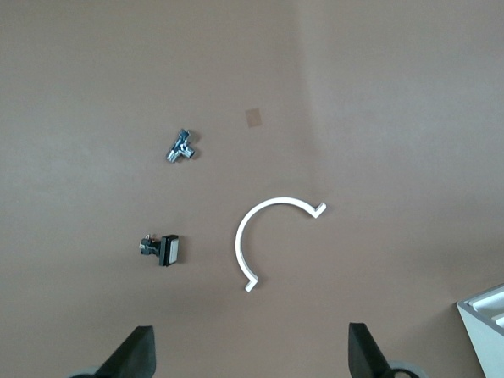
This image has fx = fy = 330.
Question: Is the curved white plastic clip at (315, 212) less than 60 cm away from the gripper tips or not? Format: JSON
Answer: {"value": true}

